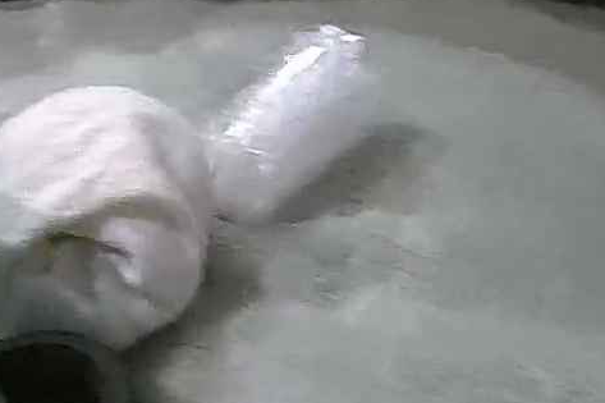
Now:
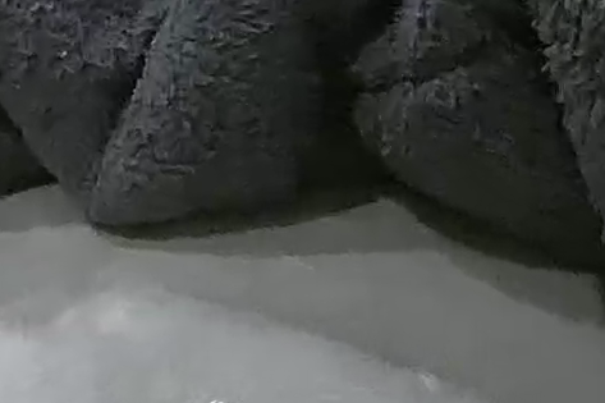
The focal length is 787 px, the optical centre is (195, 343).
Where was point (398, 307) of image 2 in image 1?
[466, 22]
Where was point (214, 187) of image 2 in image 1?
out of view
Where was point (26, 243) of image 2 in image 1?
[127, 7]
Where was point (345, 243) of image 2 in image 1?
out of view
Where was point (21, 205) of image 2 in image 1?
out of view
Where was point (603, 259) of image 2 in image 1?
out of view
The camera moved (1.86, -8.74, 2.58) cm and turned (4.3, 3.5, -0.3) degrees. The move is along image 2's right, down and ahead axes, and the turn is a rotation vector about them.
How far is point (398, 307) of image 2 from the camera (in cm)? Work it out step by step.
Match in image 1: (466, 22)
Lens distortion: too large to triangulate
Depth by eye ≈ 25.3 cm
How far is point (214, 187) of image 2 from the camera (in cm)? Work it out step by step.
Match in image 1: out of view, so can't triangulate
Depth by eye ≈ 28.4 cm
